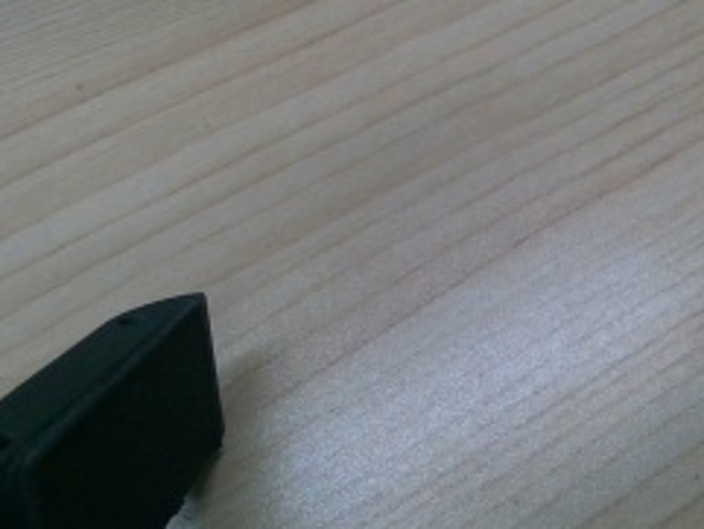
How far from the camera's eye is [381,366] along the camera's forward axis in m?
0.095

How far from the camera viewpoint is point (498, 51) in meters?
0.122

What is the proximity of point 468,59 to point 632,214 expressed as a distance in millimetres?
45

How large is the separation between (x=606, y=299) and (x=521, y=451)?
2.8 centimetres

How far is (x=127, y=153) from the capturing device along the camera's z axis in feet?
0.391

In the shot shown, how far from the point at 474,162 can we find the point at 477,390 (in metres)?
0.041

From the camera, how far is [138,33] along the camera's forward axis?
5.37 inches

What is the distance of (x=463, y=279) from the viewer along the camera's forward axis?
100 mm

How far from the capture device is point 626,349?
3.54 inches

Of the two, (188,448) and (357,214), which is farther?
(357,214)

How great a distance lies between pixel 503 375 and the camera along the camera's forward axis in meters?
0.091

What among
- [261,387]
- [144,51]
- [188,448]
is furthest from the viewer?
[144,51]

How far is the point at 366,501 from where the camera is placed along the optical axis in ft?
0.282

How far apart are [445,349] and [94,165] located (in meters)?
0.070

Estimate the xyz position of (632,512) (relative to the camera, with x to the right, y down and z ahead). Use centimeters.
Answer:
(3.7, 3.3, 7.9)

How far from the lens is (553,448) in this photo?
0.085 metres

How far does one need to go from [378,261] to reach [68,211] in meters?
0.053

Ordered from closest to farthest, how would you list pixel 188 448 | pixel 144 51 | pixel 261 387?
pixel 188 448 → pixel 261 387 → pixel 144 51

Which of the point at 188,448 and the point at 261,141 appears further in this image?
the point at 261,141

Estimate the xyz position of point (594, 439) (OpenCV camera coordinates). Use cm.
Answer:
(3.4, 2.5, 8.4)

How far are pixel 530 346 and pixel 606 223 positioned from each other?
0.026m

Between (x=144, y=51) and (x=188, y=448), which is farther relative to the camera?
(x=144, y=51)

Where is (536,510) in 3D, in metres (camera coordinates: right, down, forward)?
(0.025, 0.033, 0.081)
